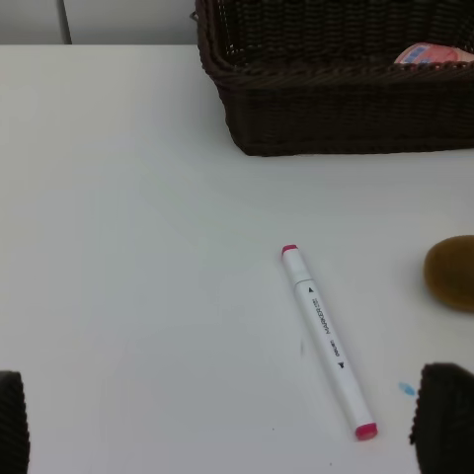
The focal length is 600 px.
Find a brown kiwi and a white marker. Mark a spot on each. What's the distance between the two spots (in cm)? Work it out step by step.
Brown kiwi: at (469, 269), depth: about 43.0 cm
White marker: at (331, 351), depth: about 40.0 cm
Gap across the image: about 11.7 cm
Depth gap = 43.0 - 40.0 = 3.0 cm
Distance = sqrt(gap across the image^2 + depth gap^2) = sqrt(11.7^2 + 3.0^2) = 12.1 cm
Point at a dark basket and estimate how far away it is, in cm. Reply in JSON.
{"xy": [304, 73], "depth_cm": 46.5}
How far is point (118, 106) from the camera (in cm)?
60.8
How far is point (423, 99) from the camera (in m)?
0.50
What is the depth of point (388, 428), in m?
0.38
